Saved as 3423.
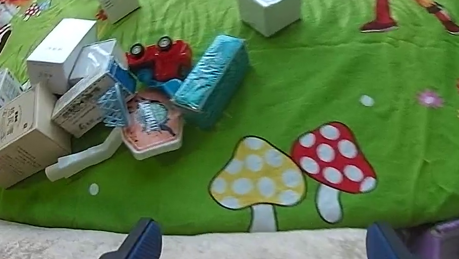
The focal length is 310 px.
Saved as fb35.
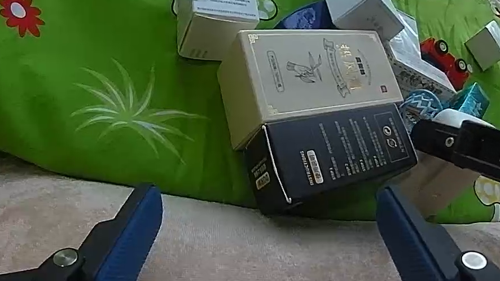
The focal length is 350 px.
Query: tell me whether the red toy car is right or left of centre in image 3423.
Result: left
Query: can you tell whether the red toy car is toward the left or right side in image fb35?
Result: right
